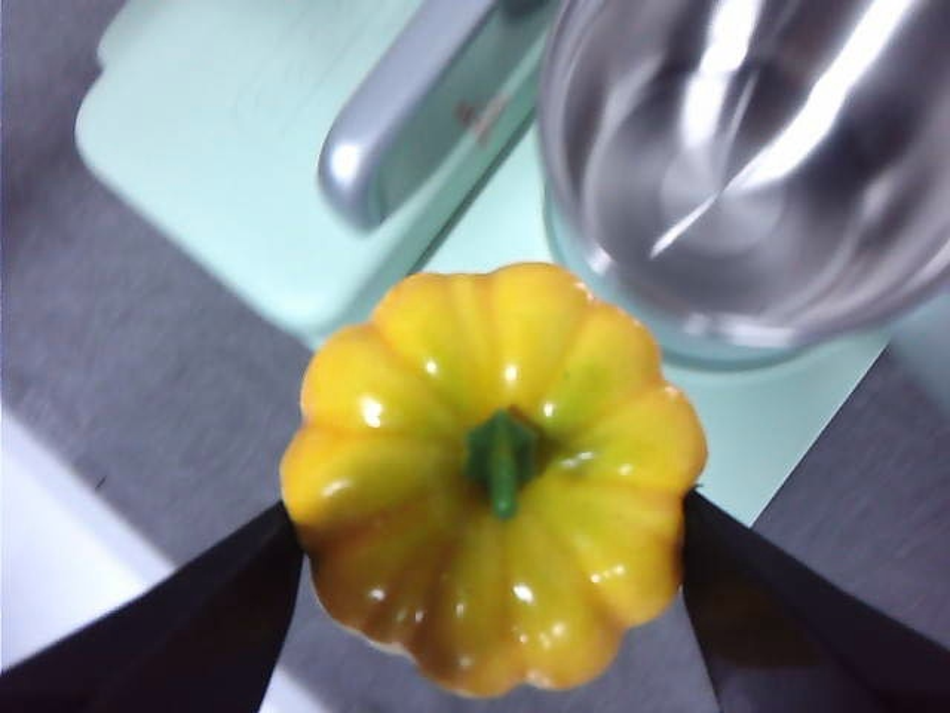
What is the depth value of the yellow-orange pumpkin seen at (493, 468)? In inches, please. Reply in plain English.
The camera sees the yellow-orange pumpkin seen at (493, 468) at a depth of 3.9 in.

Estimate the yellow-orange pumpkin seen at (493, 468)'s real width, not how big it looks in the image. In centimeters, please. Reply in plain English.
The real-world width of the yellow-orange pumpkin seen at (493, 468) is close to 6.8 cm.

